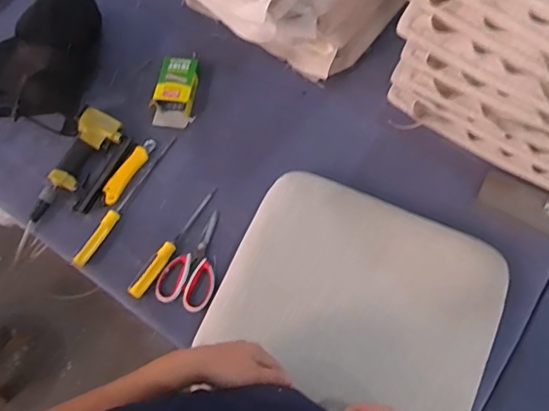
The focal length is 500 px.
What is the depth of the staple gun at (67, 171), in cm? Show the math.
Opposite edges: (95, 107), (34, 223)
Real size parallel to the image plane ≈ 26.1 cm
Size in the image = √((95 − 34)² + (223 − 107)²) = 131 px
Depth = focal length × real size ÷ size in the image = 500 × 26.1 ÷ 131 = 99.6 cm
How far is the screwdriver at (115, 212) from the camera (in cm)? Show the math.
Opposite edges: (172, 138), (77, 267)
Real size parallel to the image plane ≈ 31.6 cm
Size in the image = √((172 − 77)² + (267 − 138)²) = 160 px
Depth = focal length × real size ÷ size in the image = 500 × 31.6 ÷ 160 = 98.8 cm
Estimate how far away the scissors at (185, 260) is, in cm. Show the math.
Opposite edges: (218, 216), (154, 290)
Real size parallel to the image plane ≈ 18.5 cm
Size in the image = √((218 − 154)² + (290 − 216)²) = 98 px
Depth = focal length × real size ÷ size in the image = 500 × 18.5 ÷ 98 = 94.4 cm
